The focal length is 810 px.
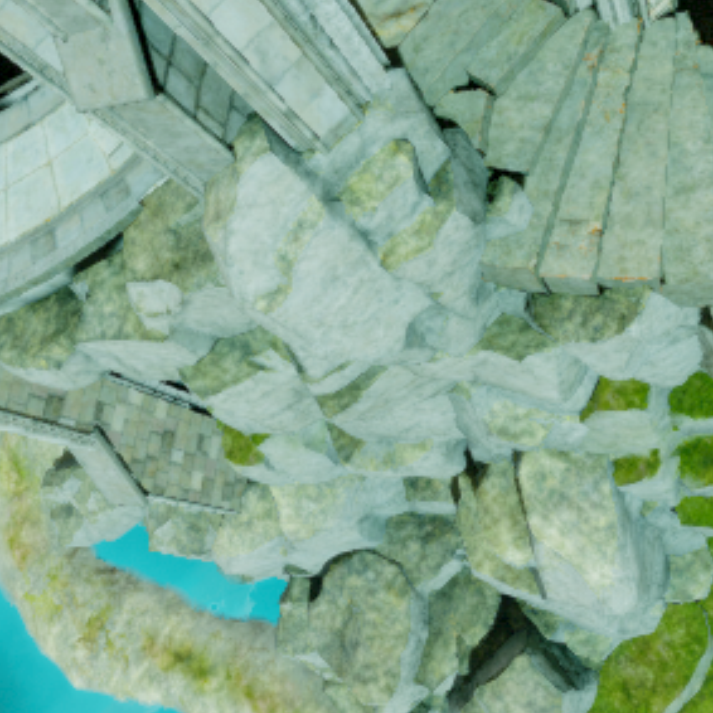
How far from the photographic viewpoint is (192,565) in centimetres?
2839

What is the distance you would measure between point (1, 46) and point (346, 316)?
14.1 ft

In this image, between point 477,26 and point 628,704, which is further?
point 628,704

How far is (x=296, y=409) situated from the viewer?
13746mm

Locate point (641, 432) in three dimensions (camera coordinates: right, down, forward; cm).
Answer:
(491, 125, 1358)

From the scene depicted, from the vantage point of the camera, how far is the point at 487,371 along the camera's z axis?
11.8 m

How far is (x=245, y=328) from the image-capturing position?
12.3 m

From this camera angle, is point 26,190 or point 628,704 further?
point 628,704

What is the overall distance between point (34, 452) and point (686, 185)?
26848mm

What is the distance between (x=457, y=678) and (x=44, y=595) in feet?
54.3

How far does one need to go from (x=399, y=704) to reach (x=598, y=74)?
1470cm

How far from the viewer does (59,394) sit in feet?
51.6

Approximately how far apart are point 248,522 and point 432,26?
13.9m

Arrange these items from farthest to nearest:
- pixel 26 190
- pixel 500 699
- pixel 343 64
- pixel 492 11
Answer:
pixel 500 699, pixel 26 190, pixel 492 11, pixel 343 64

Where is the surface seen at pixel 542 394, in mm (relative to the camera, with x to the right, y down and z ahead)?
(2785, 519, 11764)

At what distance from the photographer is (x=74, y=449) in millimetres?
16925

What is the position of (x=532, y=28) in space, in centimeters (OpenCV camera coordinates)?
(223, -413, 965)

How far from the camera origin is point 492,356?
11.2m

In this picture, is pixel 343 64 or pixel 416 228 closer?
pixel 343 64

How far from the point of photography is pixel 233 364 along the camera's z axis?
12748 mm

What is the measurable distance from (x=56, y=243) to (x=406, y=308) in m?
5.77

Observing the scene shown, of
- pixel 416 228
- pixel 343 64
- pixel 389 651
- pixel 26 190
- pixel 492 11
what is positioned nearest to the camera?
pixel 343 64

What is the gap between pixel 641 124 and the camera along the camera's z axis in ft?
31.5
